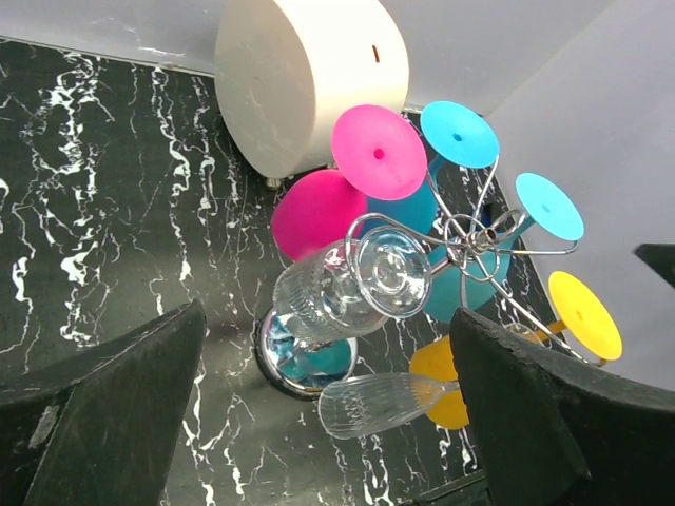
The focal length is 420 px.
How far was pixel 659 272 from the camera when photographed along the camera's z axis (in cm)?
39.8

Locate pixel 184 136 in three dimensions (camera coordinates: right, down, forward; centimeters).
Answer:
(-22.2, -18.2, 62.6)

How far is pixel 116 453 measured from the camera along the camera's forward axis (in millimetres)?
89

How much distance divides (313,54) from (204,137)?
0.258 metres

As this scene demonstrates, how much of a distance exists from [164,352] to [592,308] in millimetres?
335

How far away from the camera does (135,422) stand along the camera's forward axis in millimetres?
97

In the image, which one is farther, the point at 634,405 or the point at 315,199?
the point at 315,199

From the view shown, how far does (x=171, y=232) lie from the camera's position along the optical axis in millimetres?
553

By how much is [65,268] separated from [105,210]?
0.090 meters

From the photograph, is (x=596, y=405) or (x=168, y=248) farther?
(x=168, y=248)

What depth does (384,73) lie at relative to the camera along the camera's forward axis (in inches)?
20.70

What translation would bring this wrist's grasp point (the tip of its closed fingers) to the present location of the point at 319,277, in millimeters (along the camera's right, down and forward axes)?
(-5, -5, 112)

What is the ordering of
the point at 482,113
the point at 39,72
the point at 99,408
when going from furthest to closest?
the point at 482,113 → the point at 39,72 → the point at 99,408

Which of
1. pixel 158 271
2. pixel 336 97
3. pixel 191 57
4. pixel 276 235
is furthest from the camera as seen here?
pixel 191 57

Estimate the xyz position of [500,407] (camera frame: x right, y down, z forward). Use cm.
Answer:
(4.3, 3.8, 10.3)

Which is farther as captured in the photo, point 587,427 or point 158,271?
point 158,271

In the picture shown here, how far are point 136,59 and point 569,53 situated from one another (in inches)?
33.46

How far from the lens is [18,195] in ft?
1.599

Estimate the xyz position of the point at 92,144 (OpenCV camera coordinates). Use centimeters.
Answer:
(-32.2, -15.0, 55.4)

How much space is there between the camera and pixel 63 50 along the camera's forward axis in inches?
23.46

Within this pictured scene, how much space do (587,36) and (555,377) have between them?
1011 millimetres

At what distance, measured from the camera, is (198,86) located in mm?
680

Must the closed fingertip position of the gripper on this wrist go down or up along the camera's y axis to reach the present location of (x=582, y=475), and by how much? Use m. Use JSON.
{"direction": "down", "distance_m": 0.019}

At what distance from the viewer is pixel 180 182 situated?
1.939 ft

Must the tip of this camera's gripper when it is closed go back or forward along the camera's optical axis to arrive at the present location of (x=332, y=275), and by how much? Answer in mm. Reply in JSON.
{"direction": "forward", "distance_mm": 103}

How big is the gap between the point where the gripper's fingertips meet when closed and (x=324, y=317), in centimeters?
12.1

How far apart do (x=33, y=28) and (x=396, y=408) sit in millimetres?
694
